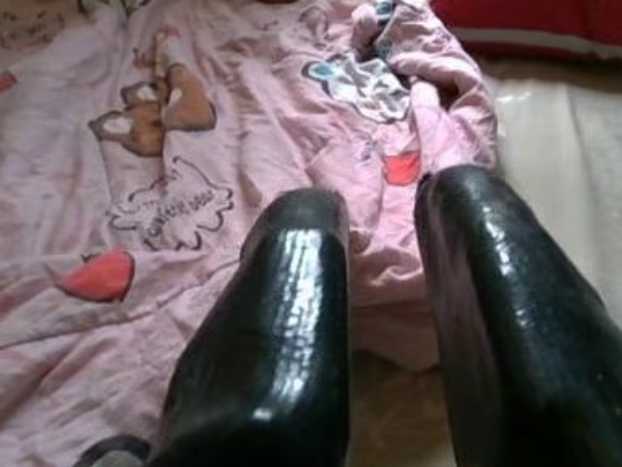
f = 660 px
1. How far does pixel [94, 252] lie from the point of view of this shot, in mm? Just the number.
631
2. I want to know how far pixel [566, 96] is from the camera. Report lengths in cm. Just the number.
88.2
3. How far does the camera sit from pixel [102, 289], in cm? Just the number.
53.0
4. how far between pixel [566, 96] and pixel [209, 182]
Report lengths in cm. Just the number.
51.2
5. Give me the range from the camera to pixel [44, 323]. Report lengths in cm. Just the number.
49.9
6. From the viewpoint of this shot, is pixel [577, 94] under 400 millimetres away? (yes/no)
no
